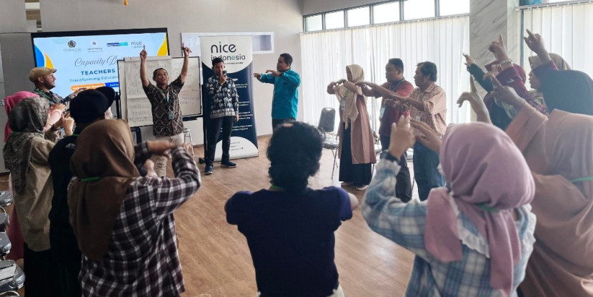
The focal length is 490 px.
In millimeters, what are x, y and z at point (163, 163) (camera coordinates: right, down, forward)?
(-1535, 174, 5625)

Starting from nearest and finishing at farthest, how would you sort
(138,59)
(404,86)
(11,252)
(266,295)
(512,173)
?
1. (512,173)
2. (266,295)
3. (11,252)
4. (404,86)
5. (138,59)

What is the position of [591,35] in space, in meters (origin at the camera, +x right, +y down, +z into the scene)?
(2.85, -1.09, 4.68)

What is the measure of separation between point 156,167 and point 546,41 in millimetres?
4417

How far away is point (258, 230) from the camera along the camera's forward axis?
5.14 feet

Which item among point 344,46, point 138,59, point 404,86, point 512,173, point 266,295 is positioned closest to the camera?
point 512,173

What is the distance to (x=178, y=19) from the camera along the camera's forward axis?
845 cm

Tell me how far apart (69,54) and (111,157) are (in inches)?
251

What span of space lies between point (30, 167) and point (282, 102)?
3967mm

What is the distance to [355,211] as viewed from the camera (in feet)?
16.1

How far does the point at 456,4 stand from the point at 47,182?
5479 mm

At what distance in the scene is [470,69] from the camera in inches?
124

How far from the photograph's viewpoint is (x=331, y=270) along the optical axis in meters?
1.64

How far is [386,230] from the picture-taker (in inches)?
57.9

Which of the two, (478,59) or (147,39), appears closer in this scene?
(478,59)

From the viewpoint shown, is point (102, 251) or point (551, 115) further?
point (551, 115)

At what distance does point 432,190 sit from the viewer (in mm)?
1443

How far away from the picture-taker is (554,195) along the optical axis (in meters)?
1.93

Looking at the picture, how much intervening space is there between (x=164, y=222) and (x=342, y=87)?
4.07m

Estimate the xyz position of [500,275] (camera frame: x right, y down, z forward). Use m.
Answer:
(0.57, 0.36, 1.37)

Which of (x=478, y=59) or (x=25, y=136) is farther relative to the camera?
(x=478, y=59)

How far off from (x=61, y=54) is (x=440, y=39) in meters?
5.48

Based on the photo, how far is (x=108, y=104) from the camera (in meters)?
2.25
